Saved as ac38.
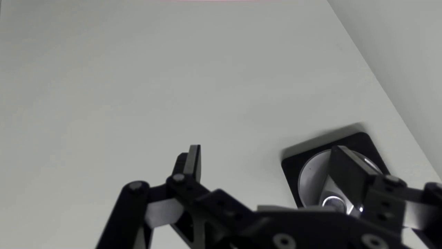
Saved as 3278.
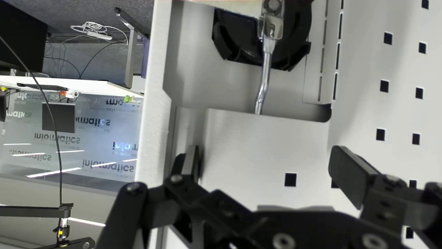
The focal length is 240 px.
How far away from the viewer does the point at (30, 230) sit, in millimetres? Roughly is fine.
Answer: 3202 mm
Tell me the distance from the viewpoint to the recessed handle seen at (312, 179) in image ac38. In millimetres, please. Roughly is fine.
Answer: 236 mm
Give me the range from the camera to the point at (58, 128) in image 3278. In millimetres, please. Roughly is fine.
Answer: 2808 mm
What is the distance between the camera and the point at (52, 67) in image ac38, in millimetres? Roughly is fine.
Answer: 456 mm
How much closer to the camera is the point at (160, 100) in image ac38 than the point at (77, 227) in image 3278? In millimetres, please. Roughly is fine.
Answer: 2723 mm
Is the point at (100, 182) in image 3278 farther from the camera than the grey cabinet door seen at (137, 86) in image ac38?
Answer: yes
